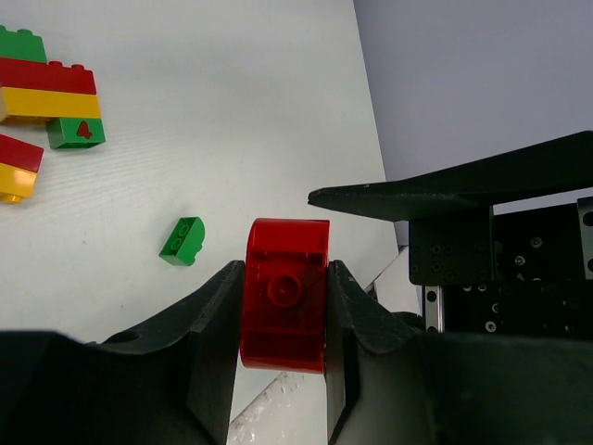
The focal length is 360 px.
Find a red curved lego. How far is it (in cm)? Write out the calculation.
Position in the image: (283, 324)
Opposite edges: (281, 369), (287, 219)
Span in pixels = √((287 − 281)² + (369 − 219)²) = 150 px
Actual span ≈ 5.7 cm
Distance = focal length × actual span / span in pixels = 360 × 5.7 / 150 = 13.7 cm
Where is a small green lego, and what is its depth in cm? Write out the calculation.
Position in the image: (182, 246)
Opposite edges: (172, 264), (199, 217)
Span in pixels = √((199 − 172)² + (264 − 217)²) = 54 px
Actual span ≈ 5.3 cm
Distance = focal length × actual span / span in pixels = 360 × 5.3 / 54 = 35.3 cm
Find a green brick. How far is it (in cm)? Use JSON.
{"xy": [21, 45], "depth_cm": 25.3}
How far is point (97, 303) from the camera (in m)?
0.316
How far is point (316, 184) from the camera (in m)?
0.571
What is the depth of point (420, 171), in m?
0.755
